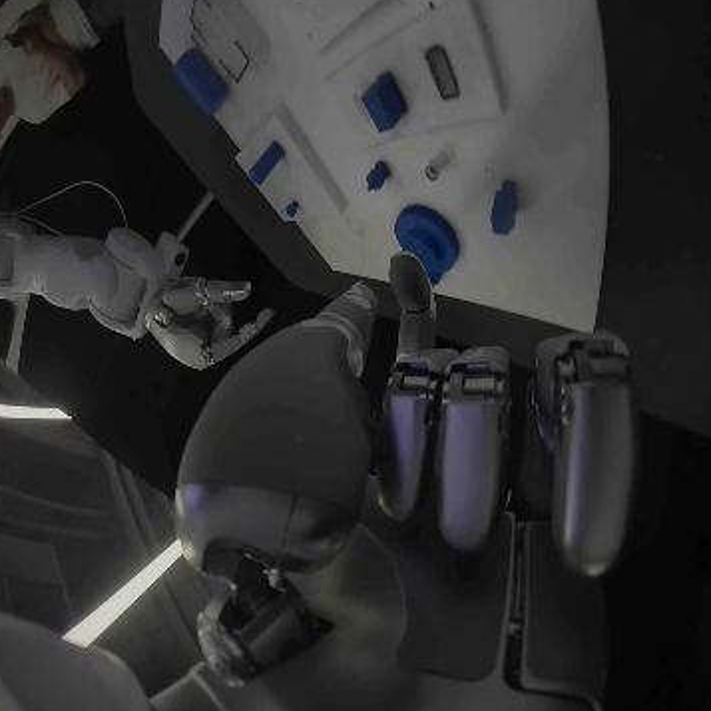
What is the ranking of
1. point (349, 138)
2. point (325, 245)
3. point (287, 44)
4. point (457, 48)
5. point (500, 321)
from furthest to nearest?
point (325, 245)
point (500, 321)
point (349, 138)
point (287, 44)
point (457, 48)

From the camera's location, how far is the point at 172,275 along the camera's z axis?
323 mm

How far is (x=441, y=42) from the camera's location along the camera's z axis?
0.089 metres

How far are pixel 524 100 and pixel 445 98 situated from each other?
0.142ft

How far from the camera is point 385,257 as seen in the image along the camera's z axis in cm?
30.8

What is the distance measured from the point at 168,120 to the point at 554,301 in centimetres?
66.0

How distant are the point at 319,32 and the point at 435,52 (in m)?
0.077

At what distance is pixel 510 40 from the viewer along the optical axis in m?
0.075

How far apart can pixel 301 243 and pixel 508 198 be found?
396 mm

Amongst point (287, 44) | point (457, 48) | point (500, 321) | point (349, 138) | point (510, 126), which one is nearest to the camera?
point (457, 48)

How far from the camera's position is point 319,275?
0.534 m

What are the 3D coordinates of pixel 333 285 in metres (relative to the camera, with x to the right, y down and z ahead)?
(-0.044, -0.108, 0.519)

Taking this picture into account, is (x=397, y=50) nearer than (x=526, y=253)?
Yes

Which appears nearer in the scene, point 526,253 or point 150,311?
point 526,253

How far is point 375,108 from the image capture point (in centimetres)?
12.6

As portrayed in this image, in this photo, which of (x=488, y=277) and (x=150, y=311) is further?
(x=150, y=311)

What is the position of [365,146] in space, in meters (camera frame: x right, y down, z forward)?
(0.006, -0.125, 0.178)

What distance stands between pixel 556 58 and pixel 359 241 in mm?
262

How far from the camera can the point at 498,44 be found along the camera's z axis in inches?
3.14

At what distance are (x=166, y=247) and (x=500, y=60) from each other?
402 mm

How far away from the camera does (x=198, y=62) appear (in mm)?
178

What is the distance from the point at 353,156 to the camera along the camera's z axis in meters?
0.205

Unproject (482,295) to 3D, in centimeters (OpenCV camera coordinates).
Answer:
(12.4, -4.5, 24.3)
